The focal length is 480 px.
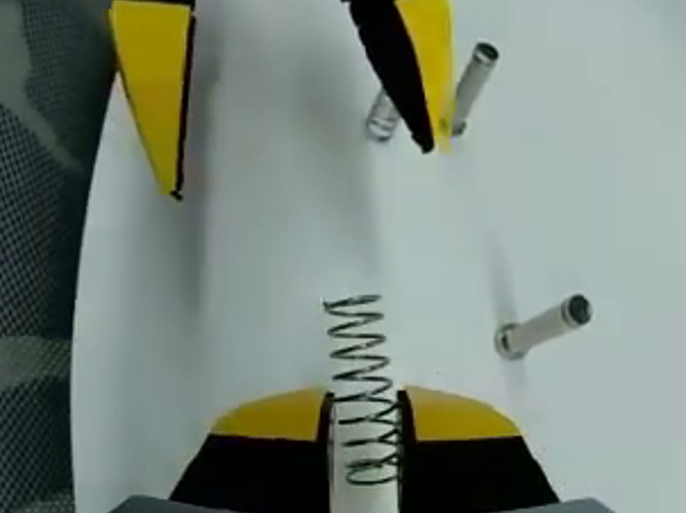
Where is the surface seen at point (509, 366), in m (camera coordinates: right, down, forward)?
(0.072, 0.050, 0.199)

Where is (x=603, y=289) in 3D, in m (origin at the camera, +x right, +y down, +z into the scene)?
(0.130, 0.020, 0.218)

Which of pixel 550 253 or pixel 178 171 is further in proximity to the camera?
pixel 550 253

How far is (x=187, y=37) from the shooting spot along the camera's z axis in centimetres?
10.4

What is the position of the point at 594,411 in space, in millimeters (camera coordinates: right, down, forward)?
(115, 76, 195)

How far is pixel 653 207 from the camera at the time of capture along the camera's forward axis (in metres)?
0.240

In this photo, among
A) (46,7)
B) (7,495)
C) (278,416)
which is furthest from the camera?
(46,7)

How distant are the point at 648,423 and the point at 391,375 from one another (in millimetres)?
135

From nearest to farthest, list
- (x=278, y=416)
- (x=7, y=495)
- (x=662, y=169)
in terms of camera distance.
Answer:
1. (x=278, y=416)
2. (x=7, y=495)
3. (x=662, y=169)

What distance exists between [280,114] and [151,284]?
0.344 feet

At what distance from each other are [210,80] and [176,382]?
0.502ft

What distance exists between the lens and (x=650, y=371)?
20.4 cm

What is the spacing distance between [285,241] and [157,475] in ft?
0.373

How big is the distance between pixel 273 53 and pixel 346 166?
8.2 centimetres

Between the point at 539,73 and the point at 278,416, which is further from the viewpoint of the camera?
the point at 539,73

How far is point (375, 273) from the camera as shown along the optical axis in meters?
0.208

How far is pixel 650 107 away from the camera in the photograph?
0.272 meters

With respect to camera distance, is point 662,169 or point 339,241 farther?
point 662,169

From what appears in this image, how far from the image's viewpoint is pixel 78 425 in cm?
16.8

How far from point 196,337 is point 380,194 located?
0.343 ft

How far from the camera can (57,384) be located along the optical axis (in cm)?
20.0

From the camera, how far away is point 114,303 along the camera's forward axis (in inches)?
7.42

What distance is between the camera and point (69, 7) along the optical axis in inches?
8.23
